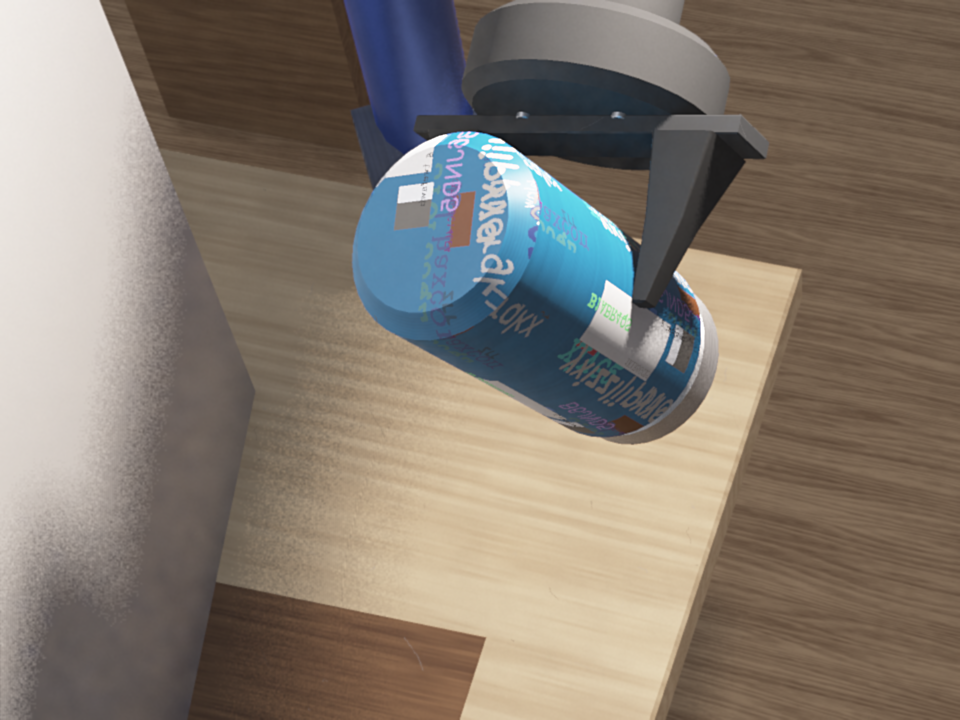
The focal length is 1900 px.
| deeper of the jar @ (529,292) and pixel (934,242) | Pixel (934,242). |
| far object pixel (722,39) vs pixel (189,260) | Pixel (722,39). |
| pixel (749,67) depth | 240.0 centimetres. |
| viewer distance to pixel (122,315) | 82.8 centimetres. |
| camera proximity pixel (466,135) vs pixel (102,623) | Pixel (466,135). |
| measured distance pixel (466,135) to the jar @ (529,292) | 5.0 centimetres. |
